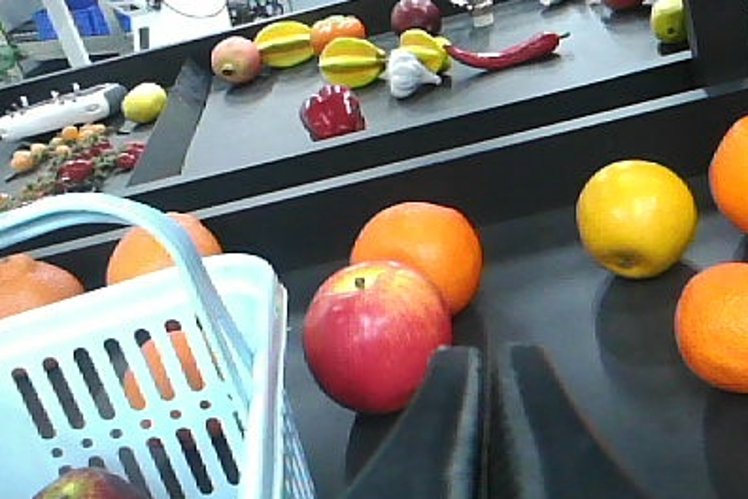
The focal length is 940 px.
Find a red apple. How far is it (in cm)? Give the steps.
Position in the image: (376, 320)
Endpoints: (329, 394), (414, 271)
Size in pixels = √((414 − 329)² + (394 − 271)²) = 150 px
Real size ≈ 9.2 cm
Depth = focal length × real size ÷ size in pixels = 940 × 9.2 ÷ 150 = 57.7 cm
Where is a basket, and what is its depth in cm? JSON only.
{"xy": [19, 401], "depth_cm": 50.8}
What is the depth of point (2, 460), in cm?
50.7
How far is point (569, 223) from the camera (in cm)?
80.1
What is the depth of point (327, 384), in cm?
58.3
